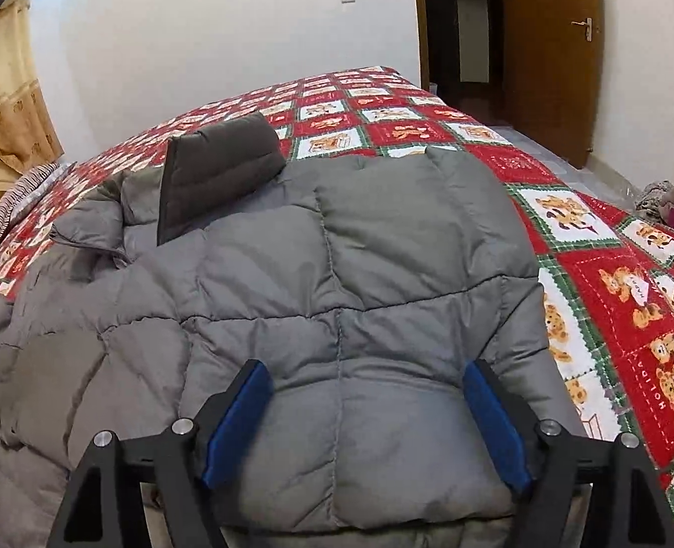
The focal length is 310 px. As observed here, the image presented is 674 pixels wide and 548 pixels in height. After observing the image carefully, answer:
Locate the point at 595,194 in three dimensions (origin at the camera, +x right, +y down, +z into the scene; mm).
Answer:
(1405, -458, 1198)

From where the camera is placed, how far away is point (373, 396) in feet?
0.334

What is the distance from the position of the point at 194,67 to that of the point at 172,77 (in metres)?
0.171

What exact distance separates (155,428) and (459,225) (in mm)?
161

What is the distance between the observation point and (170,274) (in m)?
0.154

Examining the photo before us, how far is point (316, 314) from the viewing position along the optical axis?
0.124 metres

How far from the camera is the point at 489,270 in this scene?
11.3 cm

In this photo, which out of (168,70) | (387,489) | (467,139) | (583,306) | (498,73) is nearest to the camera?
(387,489)

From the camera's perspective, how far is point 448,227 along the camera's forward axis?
126mm

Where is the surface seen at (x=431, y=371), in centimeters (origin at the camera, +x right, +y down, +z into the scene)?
(3.5, 3.6, 10.5)

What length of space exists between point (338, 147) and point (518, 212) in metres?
0.214

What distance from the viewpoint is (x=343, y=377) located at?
0.359ft

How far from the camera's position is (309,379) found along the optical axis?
0.111m

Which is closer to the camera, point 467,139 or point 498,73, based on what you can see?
point 467,139

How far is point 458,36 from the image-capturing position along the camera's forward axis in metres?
2.618

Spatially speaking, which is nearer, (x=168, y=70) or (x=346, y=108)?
(x=346, y=108)

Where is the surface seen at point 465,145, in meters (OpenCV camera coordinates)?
(0.141, -0.146, 0.300)

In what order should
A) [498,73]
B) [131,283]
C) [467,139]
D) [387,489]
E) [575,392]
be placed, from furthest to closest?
[498,73] → [467,139] → [131,283] → [575,392] → [387,489]

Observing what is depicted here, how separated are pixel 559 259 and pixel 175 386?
22.8 centimetres

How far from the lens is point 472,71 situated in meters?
2.947

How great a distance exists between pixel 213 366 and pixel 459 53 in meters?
4.086

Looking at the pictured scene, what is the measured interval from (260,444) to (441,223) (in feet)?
0.376

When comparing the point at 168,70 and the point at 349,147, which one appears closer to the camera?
the point at 349,147
